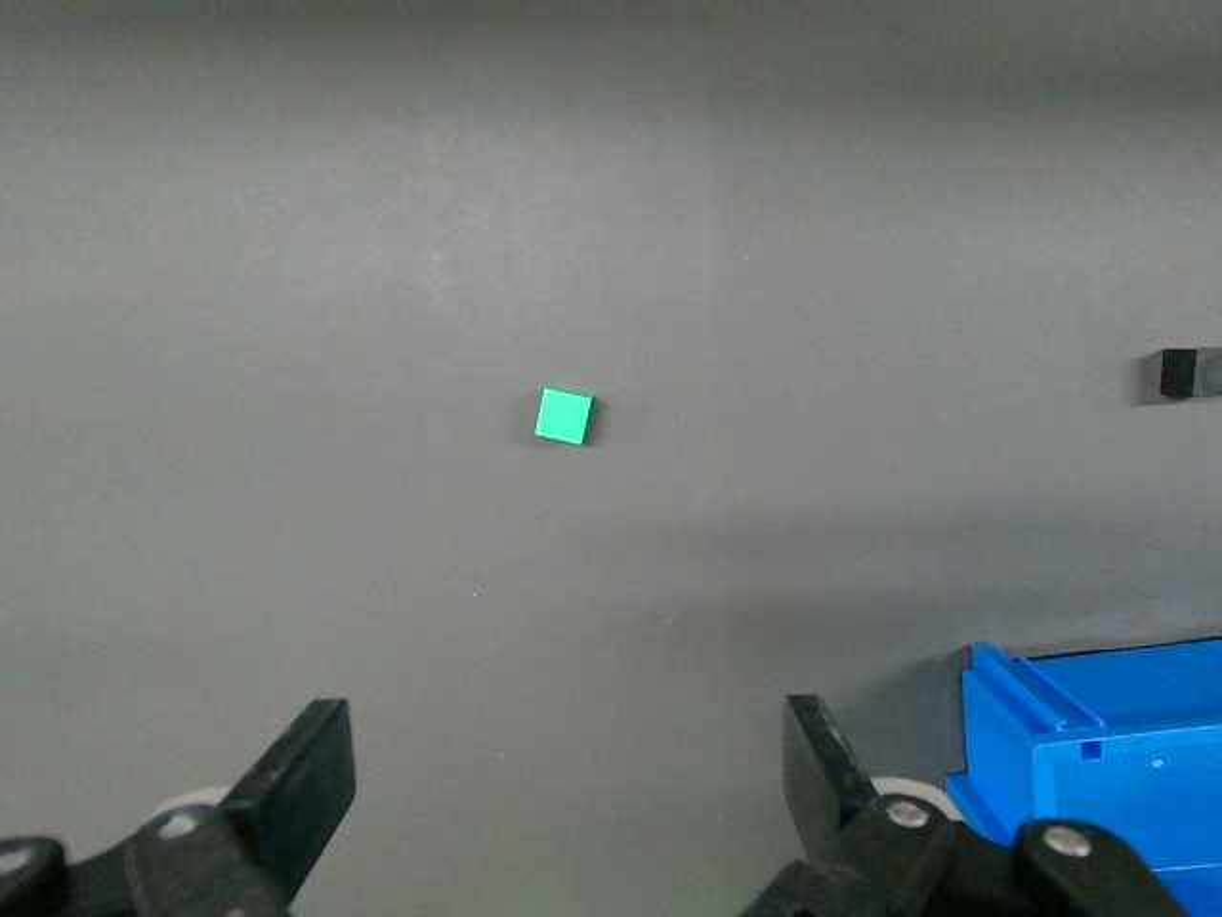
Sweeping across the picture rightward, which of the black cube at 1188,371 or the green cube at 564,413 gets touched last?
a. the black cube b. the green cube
a
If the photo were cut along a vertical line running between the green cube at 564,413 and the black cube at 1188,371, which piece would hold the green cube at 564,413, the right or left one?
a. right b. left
b
